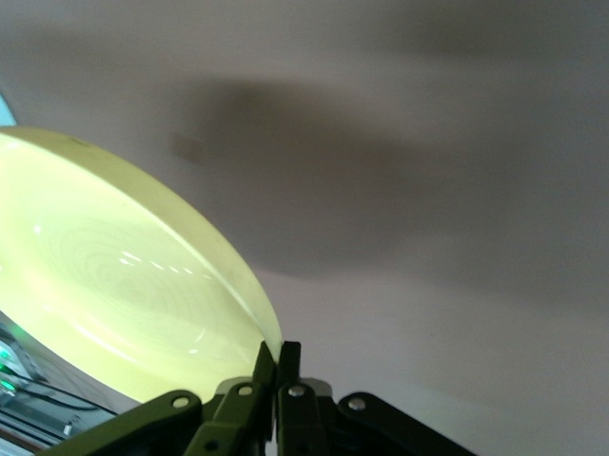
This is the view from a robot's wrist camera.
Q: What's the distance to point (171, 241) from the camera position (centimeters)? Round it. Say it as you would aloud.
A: fifteen centimetres
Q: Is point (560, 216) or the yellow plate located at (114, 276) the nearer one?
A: the yellow plate located at (114, 276)
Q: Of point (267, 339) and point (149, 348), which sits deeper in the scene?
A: point (149, 348)
